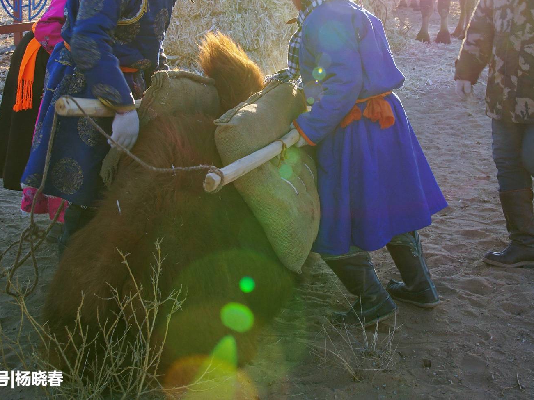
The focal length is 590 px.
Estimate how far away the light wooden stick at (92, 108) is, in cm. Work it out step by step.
Opposite edges: (55, 103), (138, 107)
Actual size ≈ 29.0 cm
Size in pixels = √((138 - 55)² + (107 - 103)²) = 83 px
Distance from the camera = focal length × actual size / size in pixels = 590 × 29.0 / 83 = 206.1 cm
